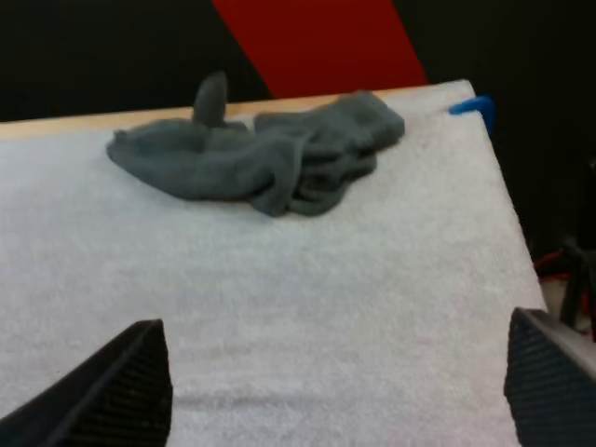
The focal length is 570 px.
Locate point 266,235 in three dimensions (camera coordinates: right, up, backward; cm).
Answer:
(-4.0, -0.3, -59.6)

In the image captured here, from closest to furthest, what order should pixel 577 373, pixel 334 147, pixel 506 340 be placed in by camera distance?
pixel 577 373 < pixel 506 340 < pixel 334 147

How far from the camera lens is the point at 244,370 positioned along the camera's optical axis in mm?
472

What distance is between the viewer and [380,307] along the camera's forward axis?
0.50m

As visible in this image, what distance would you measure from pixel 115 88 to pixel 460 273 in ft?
1.97

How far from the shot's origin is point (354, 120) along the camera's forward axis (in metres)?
0.68

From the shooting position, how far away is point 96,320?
0.54m

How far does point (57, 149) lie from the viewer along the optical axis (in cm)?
78.8

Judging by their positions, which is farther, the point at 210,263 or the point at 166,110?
the point at 166,110

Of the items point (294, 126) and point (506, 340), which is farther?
point (294, 126)

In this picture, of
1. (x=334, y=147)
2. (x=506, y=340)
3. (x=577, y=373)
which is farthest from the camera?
(x=334, y=147)

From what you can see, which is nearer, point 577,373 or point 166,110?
point 577,373

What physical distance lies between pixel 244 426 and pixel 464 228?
11.23 inches

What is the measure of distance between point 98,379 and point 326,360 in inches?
15.55

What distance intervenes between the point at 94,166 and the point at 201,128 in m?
0.16

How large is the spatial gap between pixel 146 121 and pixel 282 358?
0.47 metres

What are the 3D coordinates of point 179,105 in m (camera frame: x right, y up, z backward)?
(-0.191, 0.193, -0.869)

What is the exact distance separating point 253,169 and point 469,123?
0.908 feet

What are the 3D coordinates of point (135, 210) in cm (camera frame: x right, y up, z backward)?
(-19.6, 2.5, -65.9)

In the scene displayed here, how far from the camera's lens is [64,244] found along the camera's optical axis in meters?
0.63

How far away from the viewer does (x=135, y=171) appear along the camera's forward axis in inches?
27.71

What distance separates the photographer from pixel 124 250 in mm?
608

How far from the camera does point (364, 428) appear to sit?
0.42 metres
